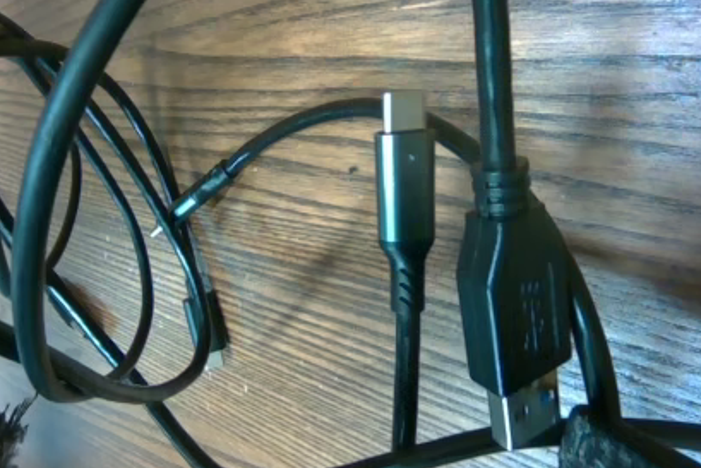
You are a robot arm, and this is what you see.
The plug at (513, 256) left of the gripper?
No.
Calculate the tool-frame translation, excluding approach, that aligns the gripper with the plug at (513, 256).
Right 3.4 cm, up 3.1 cm.
